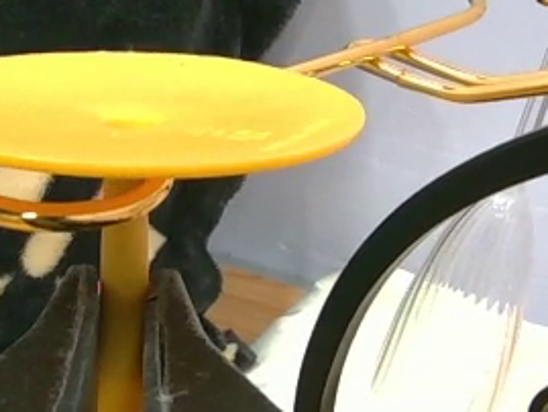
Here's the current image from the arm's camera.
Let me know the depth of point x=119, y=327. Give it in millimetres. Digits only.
125
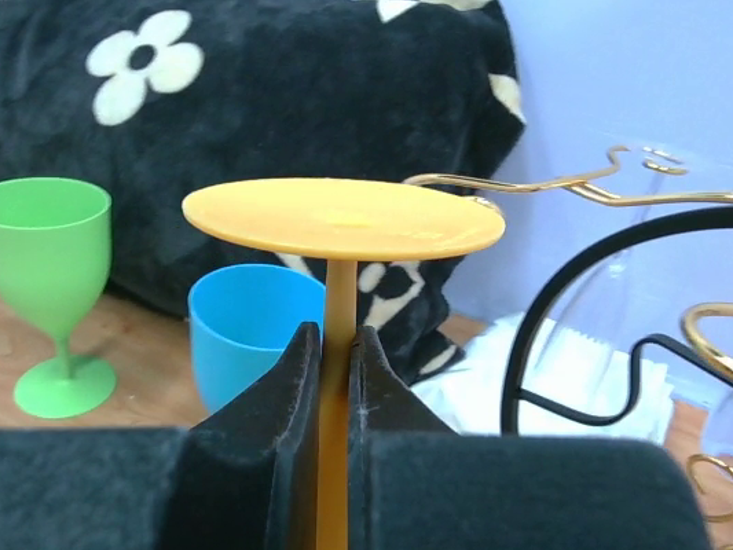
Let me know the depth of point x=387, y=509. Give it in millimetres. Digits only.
32
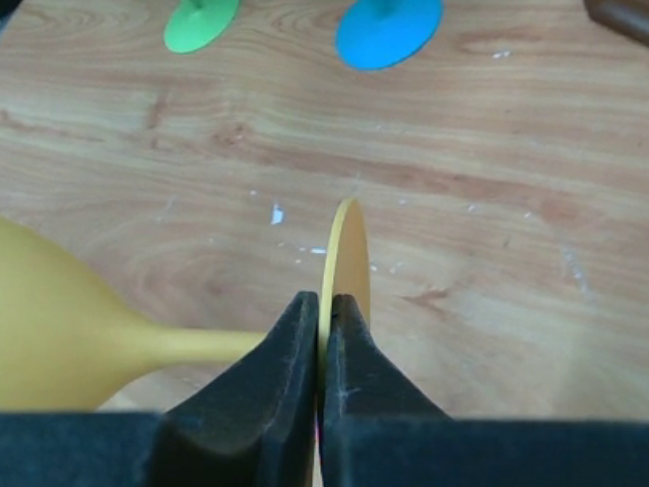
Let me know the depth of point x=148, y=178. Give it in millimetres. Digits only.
451
